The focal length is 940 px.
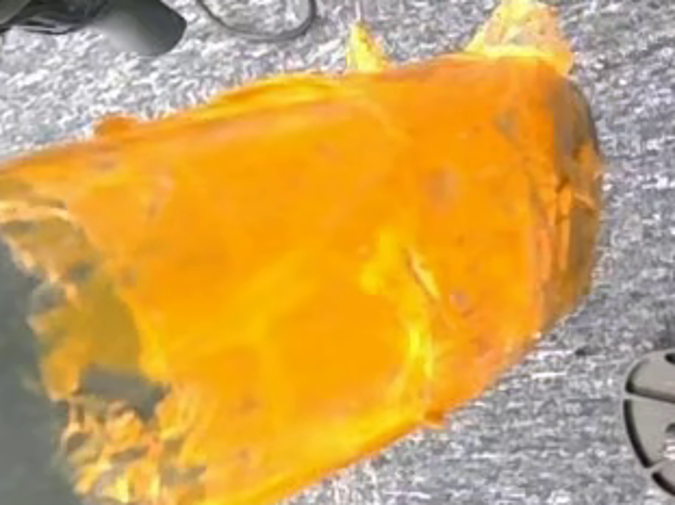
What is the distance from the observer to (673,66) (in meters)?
0.533

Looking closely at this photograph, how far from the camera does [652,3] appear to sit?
53.6 centimetres

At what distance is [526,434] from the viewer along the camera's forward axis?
0.615 metres

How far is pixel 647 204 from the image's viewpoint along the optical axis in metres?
0.551

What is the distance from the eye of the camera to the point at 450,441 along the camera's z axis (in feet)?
2.123

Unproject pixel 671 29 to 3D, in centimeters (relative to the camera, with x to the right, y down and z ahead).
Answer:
(18.7, -12.5, 53.2)

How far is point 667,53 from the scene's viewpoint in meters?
0.534

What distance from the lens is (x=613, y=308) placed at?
57.1cm

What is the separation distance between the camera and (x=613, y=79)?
553 mm

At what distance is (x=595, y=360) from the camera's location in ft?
1.907
